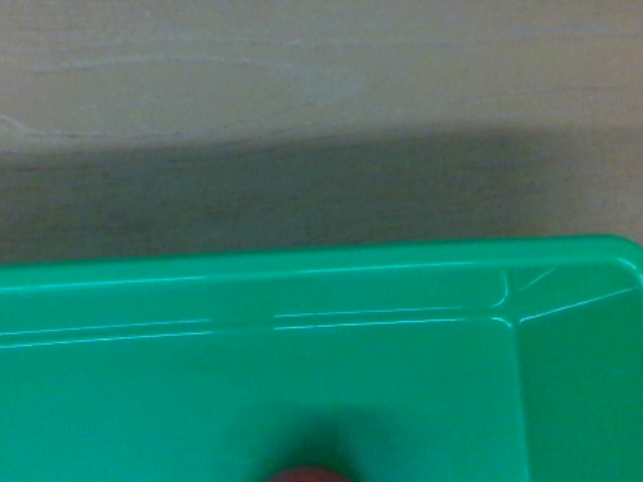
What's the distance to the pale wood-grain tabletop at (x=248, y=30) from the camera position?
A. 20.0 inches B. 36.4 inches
A. 20.0 inches
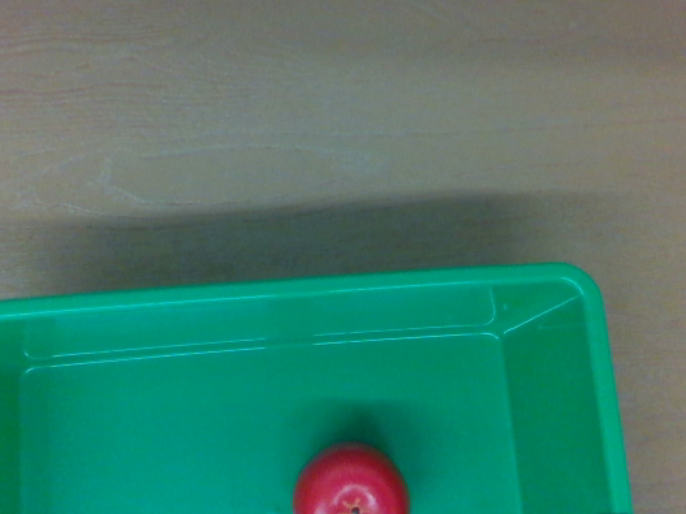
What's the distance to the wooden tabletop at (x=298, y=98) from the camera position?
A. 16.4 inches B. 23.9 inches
B. 23.9 inches
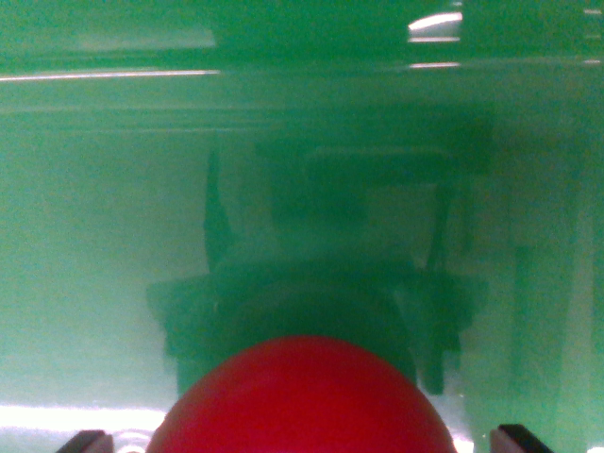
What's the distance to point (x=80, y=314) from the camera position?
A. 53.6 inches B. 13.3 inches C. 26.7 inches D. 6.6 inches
D. 6.6 inches
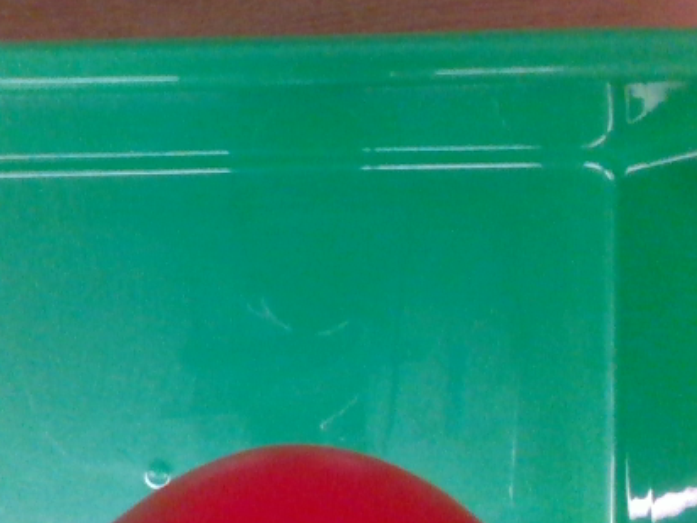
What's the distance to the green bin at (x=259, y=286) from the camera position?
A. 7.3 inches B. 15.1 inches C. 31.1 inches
B. 15.1 inches
